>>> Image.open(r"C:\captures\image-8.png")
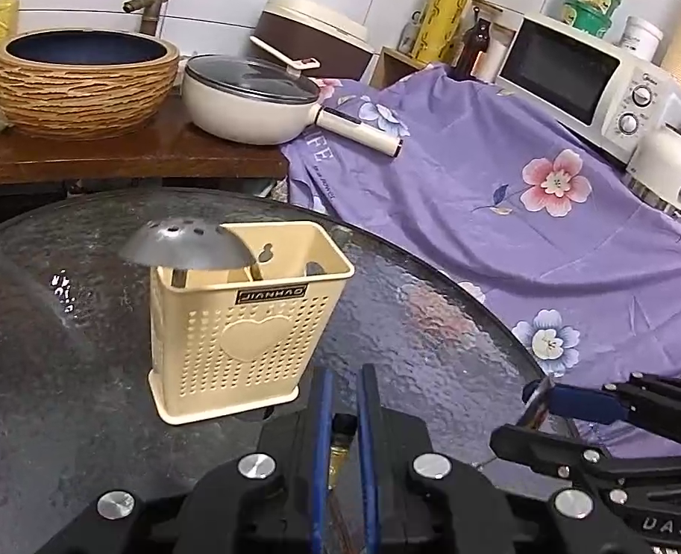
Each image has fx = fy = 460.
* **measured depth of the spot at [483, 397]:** 51.3 cm
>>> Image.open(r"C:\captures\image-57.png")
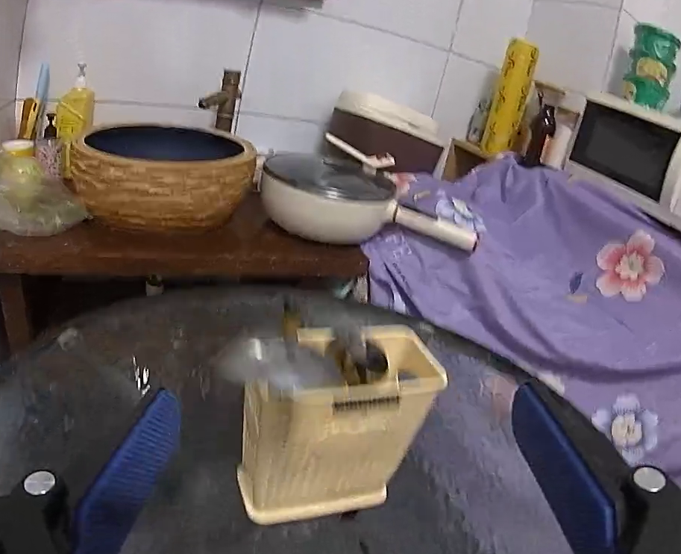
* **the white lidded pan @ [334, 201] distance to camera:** 84.1 cm
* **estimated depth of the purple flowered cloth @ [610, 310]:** 84.6 cm
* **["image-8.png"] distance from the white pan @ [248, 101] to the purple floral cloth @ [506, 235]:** 57.6 cm
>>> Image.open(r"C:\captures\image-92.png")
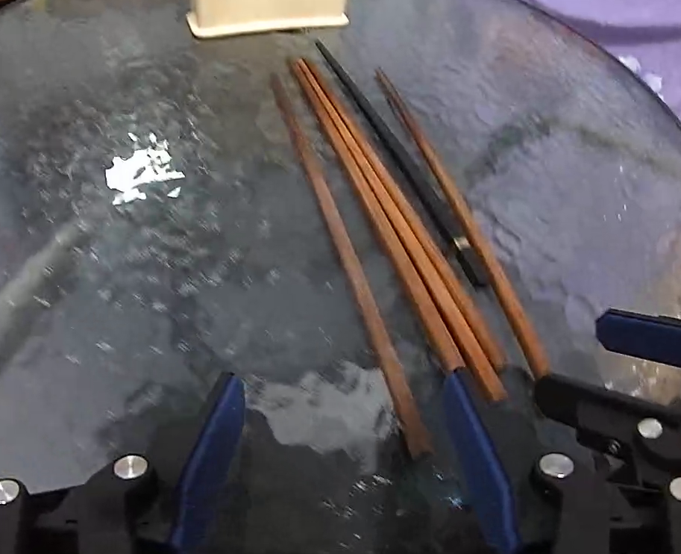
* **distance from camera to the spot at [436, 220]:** 21.1 cm
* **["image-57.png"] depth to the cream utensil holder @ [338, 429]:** 32.1 cm
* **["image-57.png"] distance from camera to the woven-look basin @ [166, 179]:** 71.4 cm
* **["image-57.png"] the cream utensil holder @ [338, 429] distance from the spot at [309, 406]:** 4.0 cm
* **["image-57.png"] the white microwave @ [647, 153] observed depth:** 90.3 cm
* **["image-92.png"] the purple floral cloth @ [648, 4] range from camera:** 59.4 cm
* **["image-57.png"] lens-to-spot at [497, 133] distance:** 126.8 cm
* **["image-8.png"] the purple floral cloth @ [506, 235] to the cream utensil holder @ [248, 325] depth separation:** 58.1 cm
